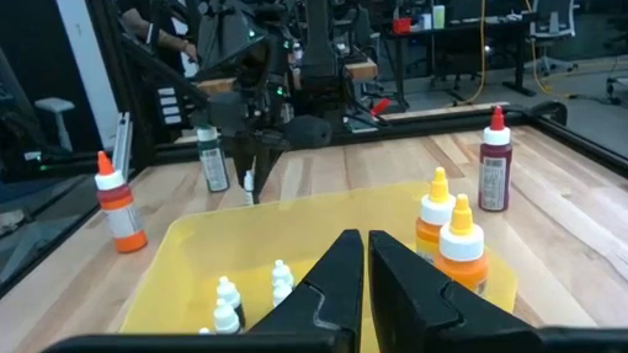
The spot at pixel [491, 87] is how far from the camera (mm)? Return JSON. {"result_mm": 4453}
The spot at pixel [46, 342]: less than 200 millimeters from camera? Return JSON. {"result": false}
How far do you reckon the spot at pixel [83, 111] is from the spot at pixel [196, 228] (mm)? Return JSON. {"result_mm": 3245}
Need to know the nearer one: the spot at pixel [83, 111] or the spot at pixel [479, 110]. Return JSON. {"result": "spot at pixel [479, 110]"}
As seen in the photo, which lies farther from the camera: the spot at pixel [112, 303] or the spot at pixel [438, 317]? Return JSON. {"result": "spot at pixel [112, 303]"}
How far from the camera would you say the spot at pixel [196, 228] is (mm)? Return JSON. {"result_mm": 391}
